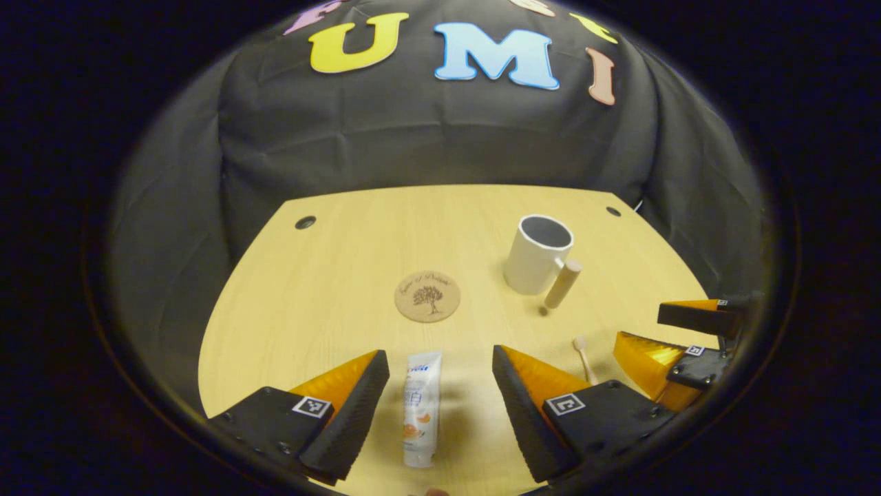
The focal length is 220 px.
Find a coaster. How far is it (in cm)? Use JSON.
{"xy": [427, 291], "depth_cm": 34.0}
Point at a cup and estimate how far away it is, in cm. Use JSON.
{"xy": [537, 266], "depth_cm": 28.7}
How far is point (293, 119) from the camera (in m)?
0.513
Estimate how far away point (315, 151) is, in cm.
62.1
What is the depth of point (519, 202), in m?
0.571
